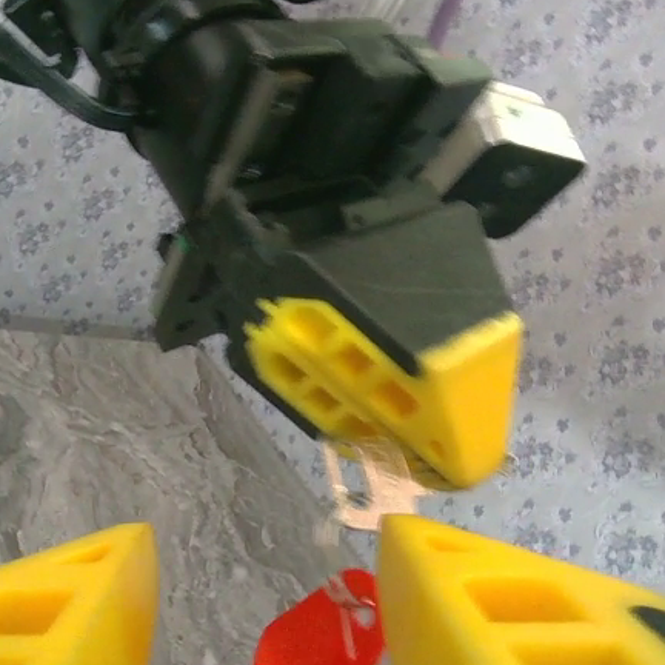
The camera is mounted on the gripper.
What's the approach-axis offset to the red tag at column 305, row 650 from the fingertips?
1.1 centimetres
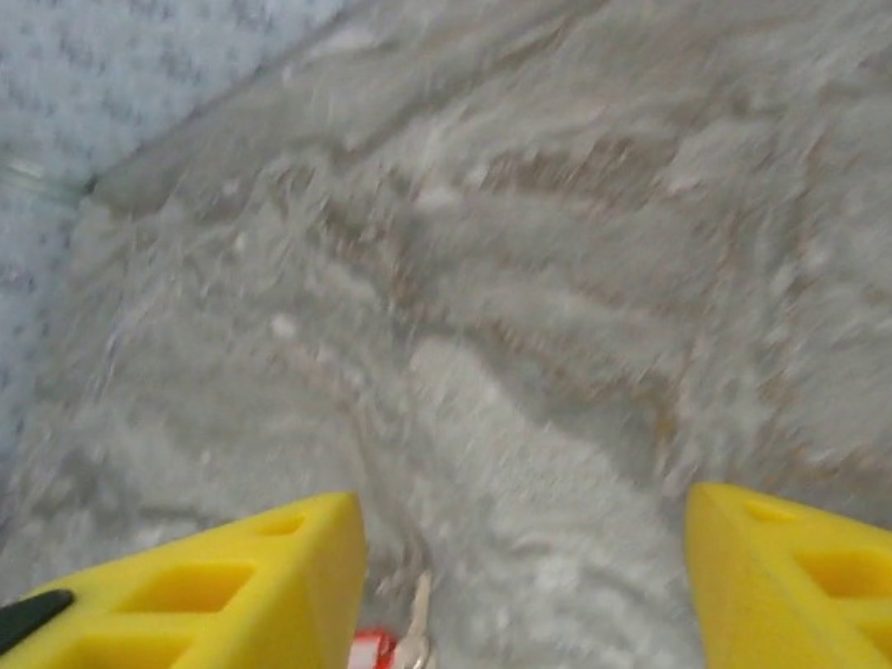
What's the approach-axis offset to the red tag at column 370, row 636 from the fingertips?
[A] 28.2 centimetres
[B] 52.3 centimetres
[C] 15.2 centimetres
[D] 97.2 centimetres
[C]
